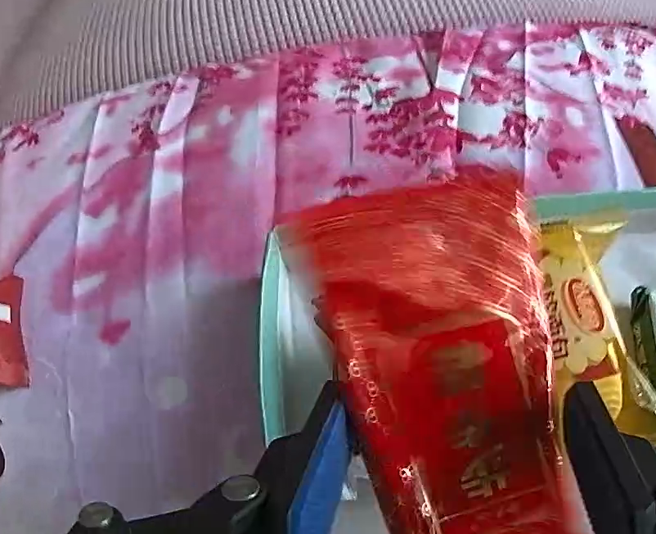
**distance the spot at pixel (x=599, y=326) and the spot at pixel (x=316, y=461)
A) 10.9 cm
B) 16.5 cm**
A) 10.9 cm

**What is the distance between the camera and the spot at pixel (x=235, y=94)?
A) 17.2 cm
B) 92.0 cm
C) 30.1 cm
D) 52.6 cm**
C) 30.1 cm

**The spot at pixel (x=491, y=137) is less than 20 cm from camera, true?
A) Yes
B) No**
B) No

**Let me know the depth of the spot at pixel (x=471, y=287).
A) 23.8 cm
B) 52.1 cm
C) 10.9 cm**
C) 10.9 cm

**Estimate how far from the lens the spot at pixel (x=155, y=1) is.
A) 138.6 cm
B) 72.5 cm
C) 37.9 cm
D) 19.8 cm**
C) 37.9 cm

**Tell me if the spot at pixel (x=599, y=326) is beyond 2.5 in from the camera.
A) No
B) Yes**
B) Yes

